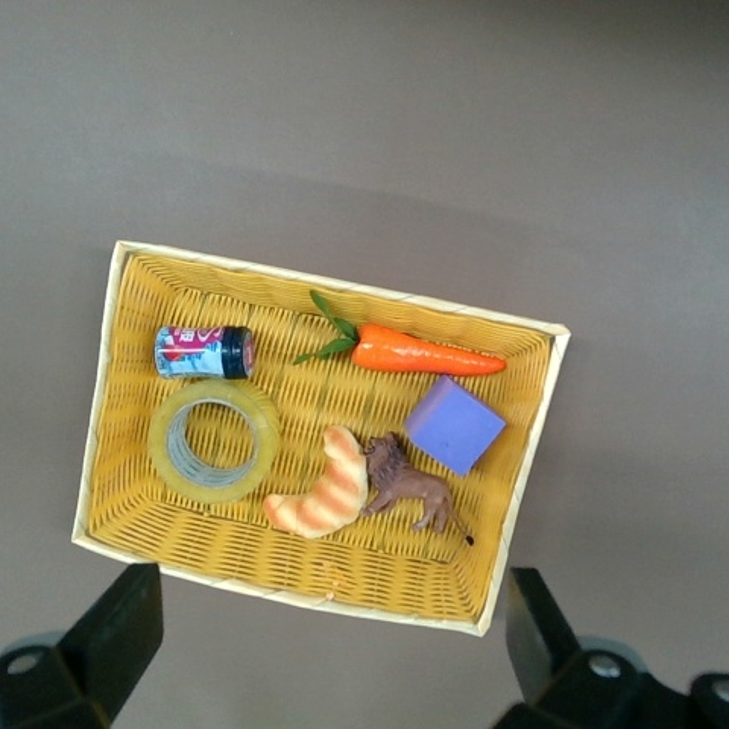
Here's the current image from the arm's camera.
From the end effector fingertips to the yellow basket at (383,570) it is seventeen inches.
